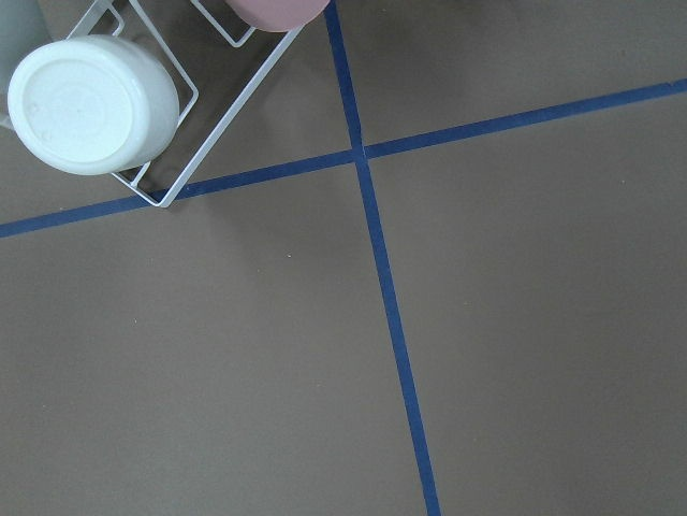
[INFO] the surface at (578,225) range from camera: 36.9 cm
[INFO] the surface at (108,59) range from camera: 21.3 cm
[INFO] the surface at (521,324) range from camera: 37.3 cm
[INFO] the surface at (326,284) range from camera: 37.6 cm
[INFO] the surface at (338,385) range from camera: 37.8 cm
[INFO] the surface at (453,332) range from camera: 37.5 cm
